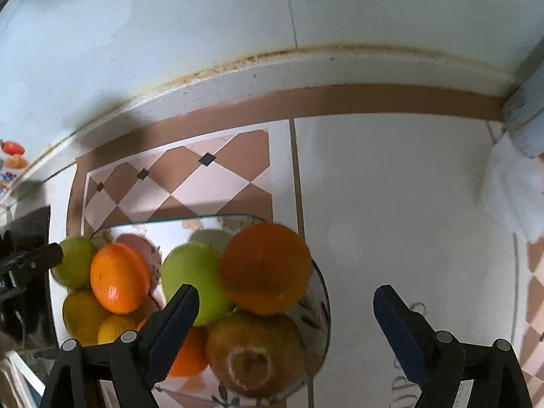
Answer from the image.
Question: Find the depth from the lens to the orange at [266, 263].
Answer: 11.6 centimeters

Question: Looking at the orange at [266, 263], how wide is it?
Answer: 4.9 centimeters

